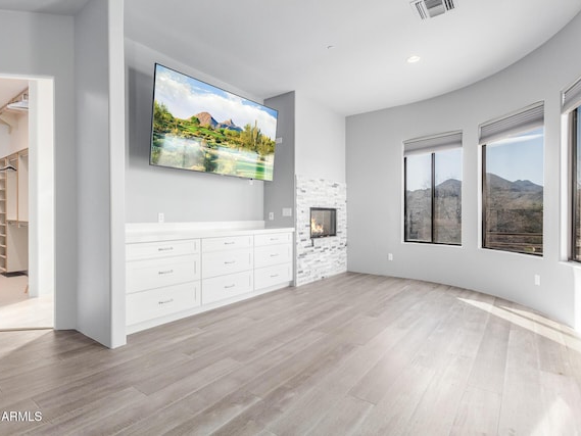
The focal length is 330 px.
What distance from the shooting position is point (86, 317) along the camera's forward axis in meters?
2.93

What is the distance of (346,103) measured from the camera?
5.38 meters

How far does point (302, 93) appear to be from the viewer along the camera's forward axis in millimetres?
4966

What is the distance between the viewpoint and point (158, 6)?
9.60 ft

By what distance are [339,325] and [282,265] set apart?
1662mm

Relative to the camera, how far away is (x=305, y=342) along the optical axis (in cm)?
275

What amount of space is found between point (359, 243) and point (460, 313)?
2.51 metres

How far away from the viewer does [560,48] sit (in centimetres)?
325

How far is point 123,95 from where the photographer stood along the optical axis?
106 inches

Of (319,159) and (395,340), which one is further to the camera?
(319,159)

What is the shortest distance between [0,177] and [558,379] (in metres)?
8.36

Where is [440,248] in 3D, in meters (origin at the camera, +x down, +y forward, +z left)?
(0.47, 5.00, -2.32)

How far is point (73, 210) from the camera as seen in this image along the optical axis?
3.07m

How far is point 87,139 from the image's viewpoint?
290 centimetres

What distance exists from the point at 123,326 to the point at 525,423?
2.79 m

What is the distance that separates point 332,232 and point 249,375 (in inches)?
147

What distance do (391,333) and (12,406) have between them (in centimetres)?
270

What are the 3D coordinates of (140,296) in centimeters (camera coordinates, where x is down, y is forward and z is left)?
(71, 300, 136)

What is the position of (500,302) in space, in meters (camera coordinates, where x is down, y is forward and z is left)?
(1.03, 3.95, -2.57)

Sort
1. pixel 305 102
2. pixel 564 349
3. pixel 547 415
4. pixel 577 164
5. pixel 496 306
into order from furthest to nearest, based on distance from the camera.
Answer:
pixel 305 102
pixel 496 306
pixel 577 164
pixel 564 349
pixel 547 415

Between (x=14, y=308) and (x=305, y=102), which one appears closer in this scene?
(x=14, y=308)

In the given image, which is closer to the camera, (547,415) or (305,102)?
(547,415)

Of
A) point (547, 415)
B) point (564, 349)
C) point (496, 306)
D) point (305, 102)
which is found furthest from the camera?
point (305, 102)
